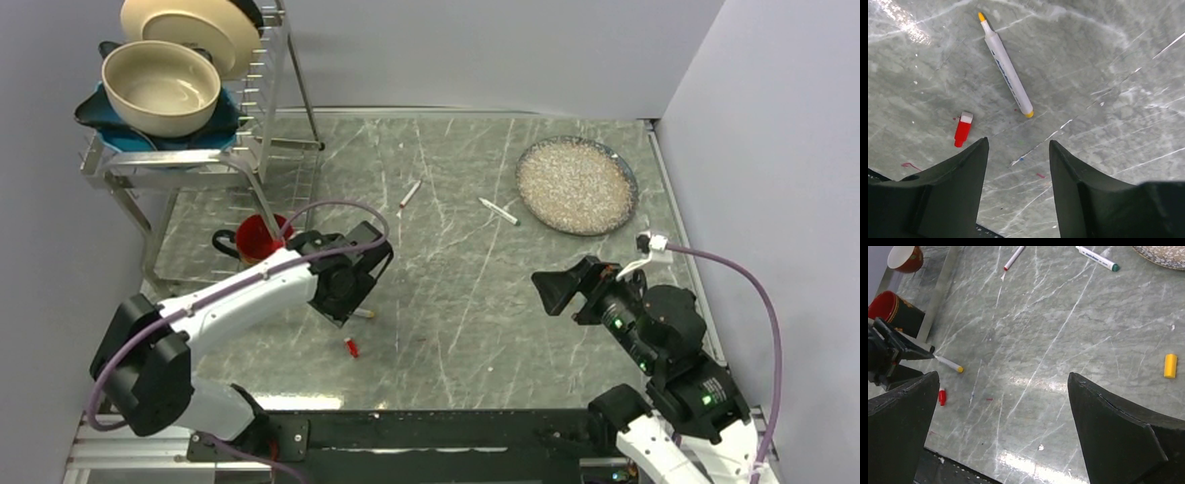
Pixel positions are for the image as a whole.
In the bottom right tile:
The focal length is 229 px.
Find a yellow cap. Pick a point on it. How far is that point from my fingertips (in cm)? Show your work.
Where the fingertips would meet: at (1002, 378), depth: about 14.9 cm
Yellow cap: at (1170, 365), depth: about 29.7 cm
Forward = object depth - fingertip depth = 29.7 - 14.9 = 14.8 cm
Right of the fingertips: about 21.5 cm
Down from the fingertips: about 0.2 cm
Distance = sqrt(forward^2 + right^2 + down^2) = sqrt(14.8^2 + 21.5^2 + 0.2^2) = 26.1 cm
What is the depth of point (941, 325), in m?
0.619
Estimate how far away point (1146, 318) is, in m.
0.343
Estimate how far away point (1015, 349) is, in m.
0.455
